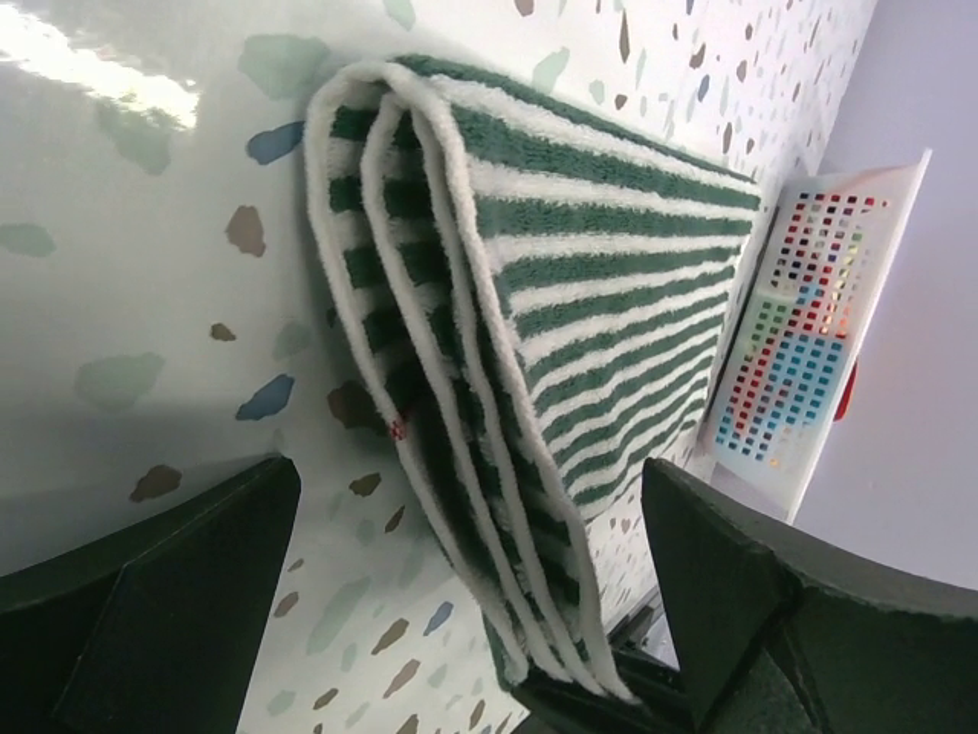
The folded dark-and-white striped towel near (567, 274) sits 8 centimeters from the gripper's fingertips.
